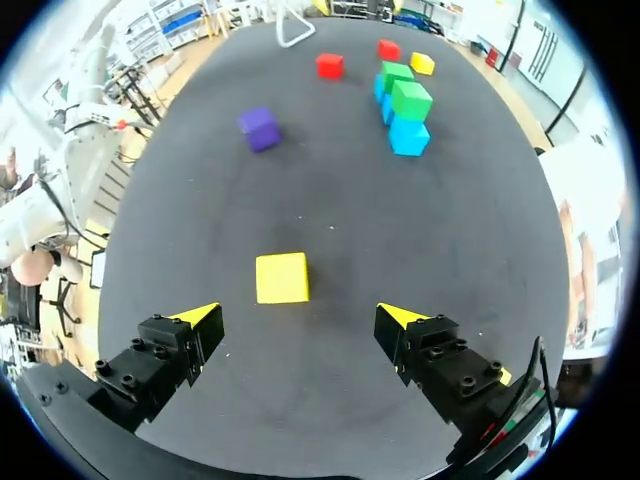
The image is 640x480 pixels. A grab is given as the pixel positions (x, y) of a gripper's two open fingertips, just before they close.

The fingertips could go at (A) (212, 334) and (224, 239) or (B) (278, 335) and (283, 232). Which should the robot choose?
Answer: B

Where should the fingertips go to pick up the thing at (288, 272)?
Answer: [[251, 284], [324, 280]]

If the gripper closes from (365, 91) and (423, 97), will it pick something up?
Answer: Yes

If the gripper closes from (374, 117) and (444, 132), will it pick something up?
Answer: Yes

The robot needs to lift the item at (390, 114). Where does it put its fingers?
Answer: [[374, 107], [430, 111]]

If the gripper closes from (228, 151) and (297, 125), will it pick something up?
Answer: Yes

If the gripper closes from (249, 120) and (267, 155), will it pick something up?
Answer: Yes

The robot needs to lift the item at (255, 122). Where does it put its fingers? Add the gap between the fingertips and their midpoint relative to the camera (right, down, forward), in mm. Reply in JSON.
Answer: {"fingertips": [[238, 144], [284, 125]], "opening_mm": 51, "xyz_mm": [-46, -101, 199]}

